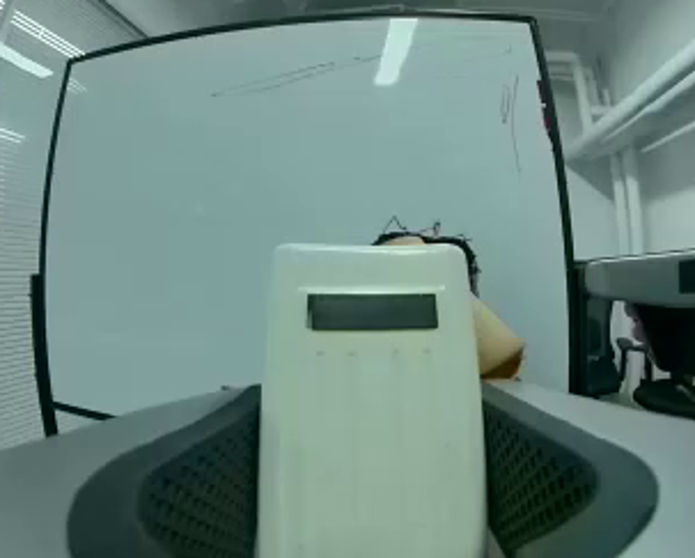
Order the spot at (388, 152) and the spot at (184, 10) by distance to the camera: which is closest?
spot at (388, 152)
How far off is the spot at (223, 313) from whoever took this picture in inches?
26.8
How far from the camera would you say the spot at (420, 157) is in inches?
25.1
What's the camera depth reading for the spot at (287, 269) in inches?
3.6
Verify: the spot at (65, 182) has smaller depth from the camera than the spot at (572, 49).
Yes.
